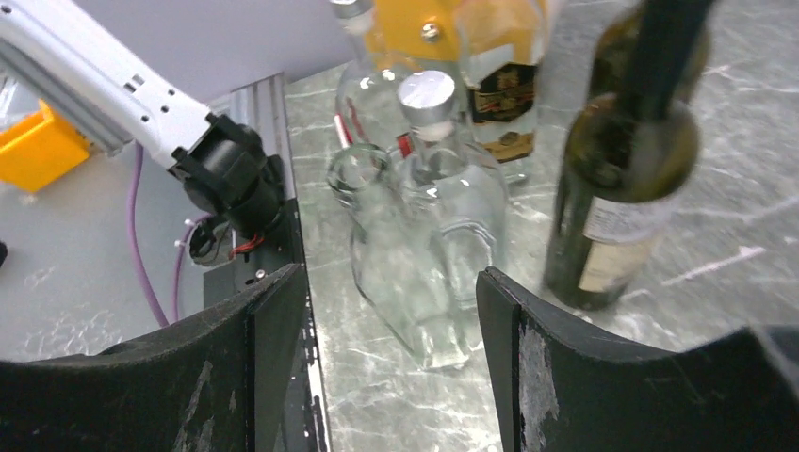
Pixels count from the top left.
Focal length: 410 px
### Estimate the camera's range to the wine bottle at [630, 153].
Depth: 22.0 cm.

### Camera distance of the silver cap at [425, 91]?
The depth is 23.5 cm.

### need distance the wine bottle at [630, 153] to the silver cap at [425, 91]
approx 11.8 cm

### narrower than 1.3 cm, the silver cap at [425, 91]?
No.

